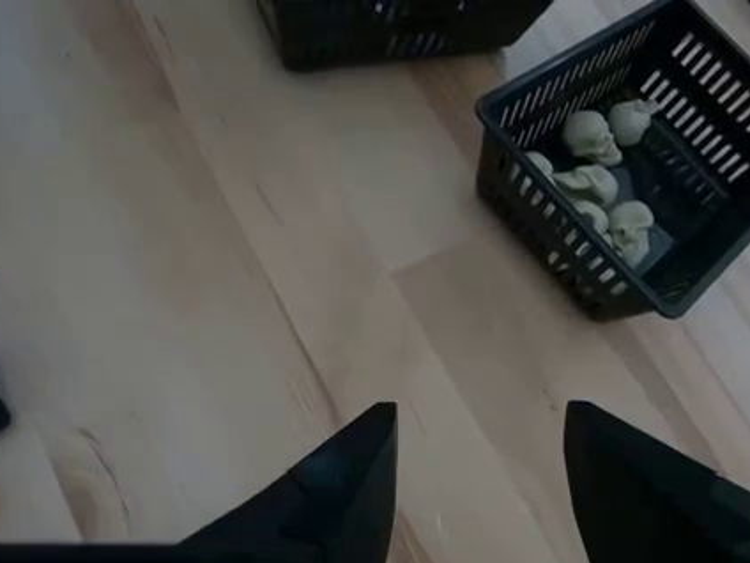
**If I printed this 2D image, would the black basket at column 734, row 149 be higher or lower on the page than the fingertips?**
higher

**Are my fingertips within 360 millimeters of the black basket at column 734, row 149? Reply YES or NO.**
YES

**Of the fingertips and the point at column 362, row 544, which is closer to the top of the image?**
the fingertips

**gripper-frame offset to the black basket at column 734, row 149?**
right: 148 millimeters / up: 34 millimeters / forward: 218 millimeters

